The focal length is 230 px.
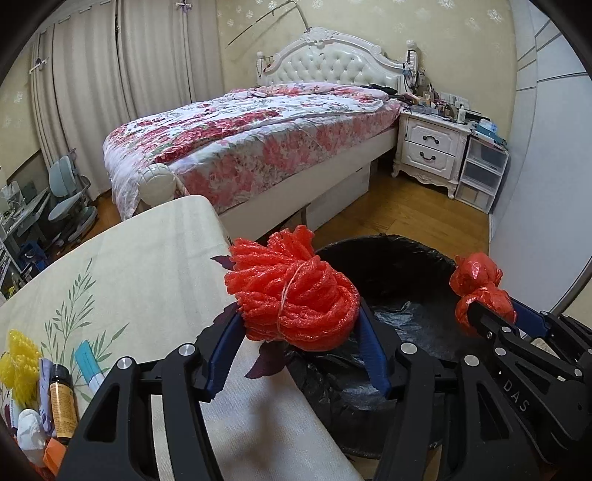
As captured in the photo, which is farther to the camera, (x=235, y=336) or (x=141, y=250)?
(x=141, y=250)

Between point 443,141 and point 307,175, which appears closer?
point 307,175

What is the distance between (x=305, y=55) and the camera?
1.703 m

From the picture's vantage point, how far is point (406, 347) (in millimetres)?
71

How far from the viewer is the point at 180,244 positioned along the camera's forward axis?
0.214 m

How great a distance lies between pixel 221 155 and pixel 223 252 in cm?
43.8

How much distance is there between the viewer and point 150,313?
15.2 cm

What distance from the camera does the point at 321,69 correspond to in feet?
5.620

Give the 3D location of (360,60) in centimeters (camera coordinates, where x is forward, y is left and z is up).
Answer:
(144.8, -56.0, 168.5)

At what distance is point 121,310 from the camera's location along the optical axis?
15.1 cm

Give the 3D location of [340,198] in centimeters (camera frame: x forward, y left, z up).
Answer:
(124.6, -24.5, 28.1)

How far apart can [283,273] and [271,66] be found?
2.921 meters

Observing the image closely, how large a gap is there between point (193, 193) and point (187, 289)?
1.411 ft

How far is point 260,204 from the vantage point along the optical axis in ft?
2.429

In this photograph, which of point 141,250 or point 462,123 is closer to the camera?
point 141,250

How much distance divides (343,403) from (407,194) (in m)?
1.533

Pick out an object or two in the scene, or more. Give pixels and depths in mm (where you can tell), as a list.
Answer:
- red bag (477, 285): 135 mm
- black-lined trash bin (407, 315): 306 mm
- teal-capped tube (89, 366)
- white wad (32, 433)
- yellow foam net (20, 366)
- floral tablecloth (148, 274): 183 mm

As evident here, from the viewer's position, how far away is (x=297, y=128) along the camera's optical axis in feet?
2.318
